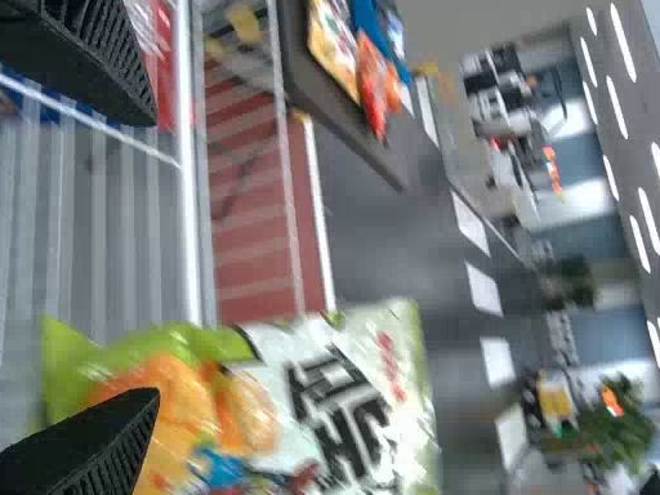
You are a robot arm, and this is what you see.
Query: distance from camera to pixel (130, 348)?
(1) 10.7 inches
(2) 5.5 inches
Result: (1) 10.7 inches
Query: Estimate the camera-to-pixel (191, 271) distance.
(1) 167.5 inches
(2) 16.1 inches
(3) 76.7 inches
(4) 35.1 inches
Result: (2) 16.1 inches
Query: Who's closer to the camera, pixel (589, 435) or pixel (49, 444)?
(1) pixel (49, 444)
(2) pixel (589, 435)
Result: (1) pixel (49, 444)
